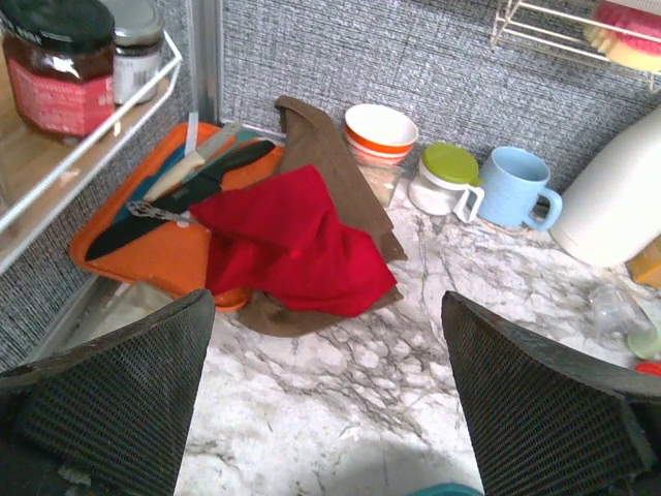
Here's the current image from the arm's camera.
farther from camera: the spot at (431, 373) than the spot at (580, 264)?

no

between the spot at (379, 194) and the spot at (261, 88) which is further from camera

the spot at (261, 88)

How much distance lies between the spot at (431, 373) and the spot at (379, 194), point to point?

about 0.25 m

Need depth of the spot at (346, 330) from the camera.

about 0.47 m

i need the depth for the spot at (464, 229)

about 0.61 m

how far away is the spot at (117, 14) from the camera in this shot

about 0.27 m

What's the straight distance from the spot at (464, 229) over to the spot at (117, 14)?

about 0.50 m

